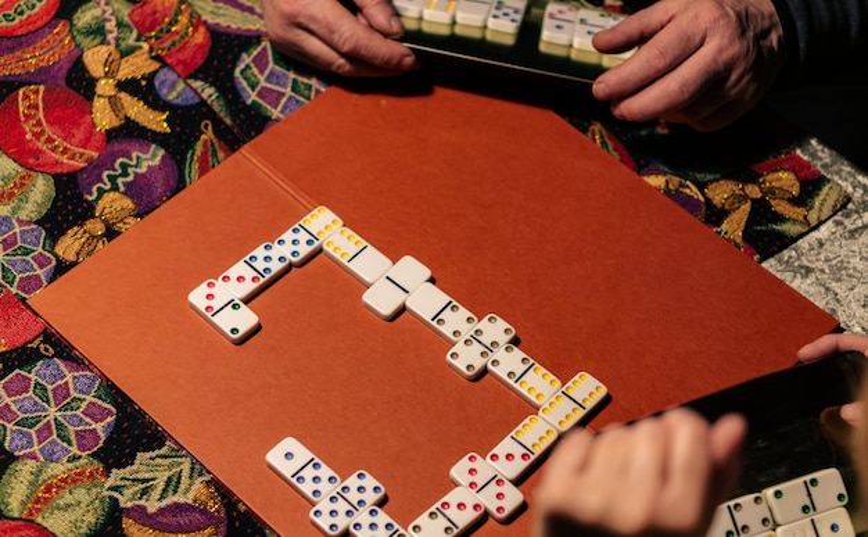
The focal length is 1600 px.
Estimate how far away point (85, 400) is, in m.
0.97
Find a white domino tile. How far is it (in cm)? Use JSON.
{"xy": [806, 496], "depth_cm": 95.2}
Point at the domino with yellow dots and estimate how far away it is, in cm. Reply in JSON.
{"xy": [523, 447], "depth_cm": 97.5}
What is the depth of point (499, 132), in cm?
113.1
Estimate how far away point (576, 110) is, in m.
1.16
